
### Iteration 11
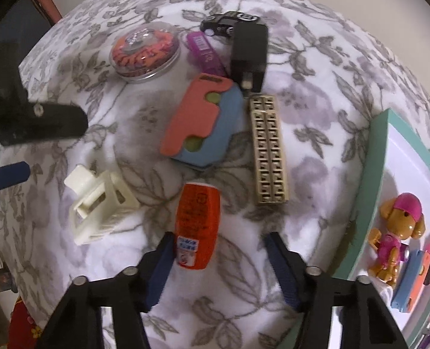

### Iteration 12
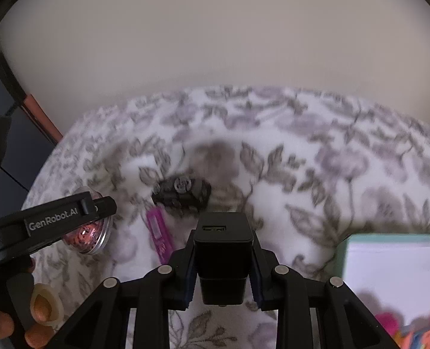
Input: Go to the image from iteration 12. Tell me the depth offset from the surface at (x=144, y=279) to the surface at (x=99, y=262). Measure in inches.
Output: The surface at (x=99, y=262) sits 4.8 inches further back.
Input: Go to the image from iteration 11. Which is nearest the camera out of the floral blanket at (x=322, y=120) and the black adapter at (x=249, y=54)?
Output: It looks like the black adapter is nearer.
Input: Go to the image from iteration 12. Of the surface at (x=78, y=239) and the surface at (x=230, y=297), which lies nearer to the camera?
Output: The surface at (x=230, y=297), it seems.
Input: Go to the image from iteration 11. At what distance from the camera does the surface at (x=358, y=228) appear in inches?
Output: Estimated at 3.8 inches.
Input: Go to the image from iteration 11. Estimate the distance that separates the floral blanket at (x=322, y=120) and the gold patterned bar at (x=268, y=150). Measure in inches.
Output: Somewhere around 2.7 inches.
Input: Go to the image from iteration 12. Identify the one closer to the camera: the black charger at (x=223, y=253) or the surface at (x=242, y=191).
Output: Looks like the black charger at (x=223, y=253).
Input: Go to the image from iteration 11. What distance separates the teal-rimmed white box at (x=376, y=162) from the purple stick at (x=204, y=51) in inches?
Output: Straight line: 6.9 inches.
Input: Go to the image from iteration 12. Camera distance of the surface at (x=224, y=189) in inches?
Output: I'd say 7.9 inches.
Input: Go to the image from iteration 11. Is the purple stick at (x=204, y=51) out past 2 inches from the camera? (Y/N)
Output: Y.
